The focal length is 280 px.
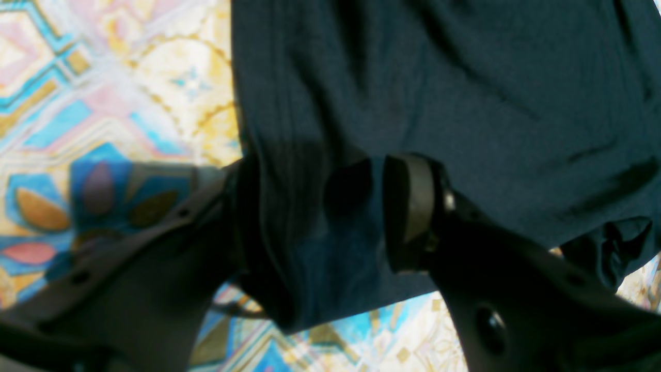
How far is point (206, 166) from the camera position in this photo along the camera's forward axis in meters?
0.096

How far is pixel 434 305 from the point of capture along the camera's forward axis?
0.151m

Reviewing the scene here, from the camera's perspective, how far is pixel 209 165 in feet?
0.314

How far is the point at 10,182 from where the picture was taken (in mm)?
76
